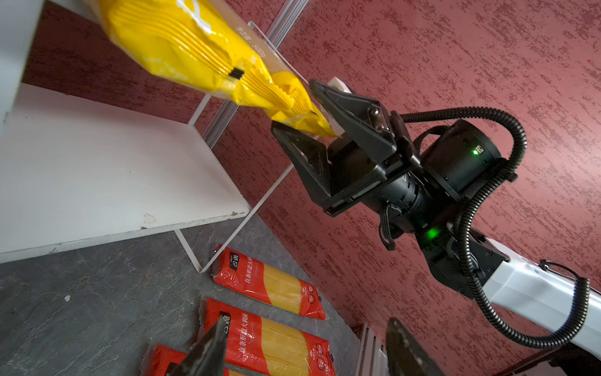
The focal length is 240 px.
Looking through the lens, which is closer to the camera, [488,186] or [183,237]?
[488,186]

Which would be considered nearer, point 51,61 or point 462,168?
point 462,168

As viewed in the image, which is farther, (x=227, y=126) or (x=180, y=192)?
(x=227, y=126)

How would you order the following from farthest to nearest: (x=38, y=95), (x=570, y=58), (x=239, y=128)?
(x=239, y=128)
(x=570, y=58)
(x=38, y=95)

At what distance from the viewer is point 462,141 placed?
0.238 metres

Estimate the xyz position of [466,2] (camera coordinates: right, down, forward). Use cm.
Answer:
(36.7, -38.2, 53.4)

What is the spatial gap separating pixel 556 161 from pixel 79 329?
865mm

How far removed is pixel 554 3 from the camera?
1.576 ft

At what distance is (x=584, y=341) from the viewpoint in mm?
234

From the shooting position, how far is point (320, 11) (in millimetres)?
650

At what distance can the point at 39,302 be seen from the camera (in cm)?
28.1

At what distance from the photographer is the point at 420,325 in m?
0.642

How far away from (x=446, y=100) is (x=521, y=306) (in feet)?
1.523

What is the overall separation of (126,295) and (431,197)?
419 millimetres

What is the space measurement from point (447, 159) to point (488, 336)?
1.979 feet

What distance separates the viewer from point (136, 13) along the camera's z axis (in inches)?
3.19

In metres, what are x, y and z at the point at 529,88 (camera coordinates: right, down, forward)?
(0.489, -0.198, 0.508)

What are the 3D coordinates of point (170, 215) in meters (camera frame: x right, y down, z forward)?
(-0.149, 0.030, 0.279)

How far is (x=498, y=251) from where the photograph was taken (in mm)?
239

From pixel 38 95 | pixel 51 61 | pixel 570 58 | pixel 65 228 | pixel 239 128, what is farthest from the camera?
pixel 239 128

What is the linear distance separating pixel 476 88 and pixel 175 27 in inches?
25.72

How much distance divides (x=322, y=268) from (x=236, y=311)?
36.4 cm

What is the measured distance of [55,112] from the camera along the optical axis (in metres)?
0.268
